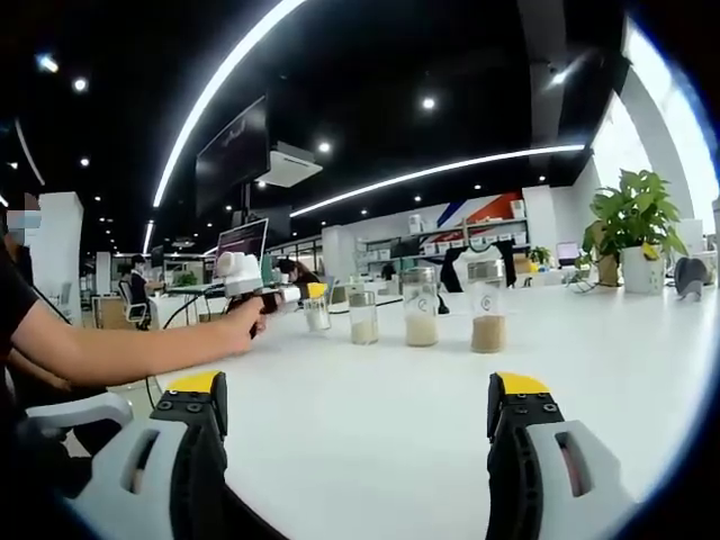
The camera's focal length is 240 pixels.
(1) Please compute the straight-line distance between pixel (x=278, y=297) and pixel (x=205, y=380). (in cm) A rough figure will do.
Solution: Roughly 28 cm.
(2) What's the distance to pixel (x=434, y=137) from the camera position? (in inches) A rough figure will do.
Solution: That's 126 in.
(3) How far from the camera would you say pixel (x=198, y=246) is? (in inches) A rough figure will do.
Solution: Maybe 203 in.
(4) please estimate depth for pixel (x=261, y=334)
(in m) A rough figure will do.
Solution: Estimated at 0.50 m.
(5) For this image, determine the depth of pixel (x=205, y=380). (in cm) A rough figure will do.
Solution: It's about 9 cm away.
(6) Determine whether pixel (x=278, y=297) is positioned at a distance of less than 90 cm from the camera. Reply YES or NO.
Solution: YES
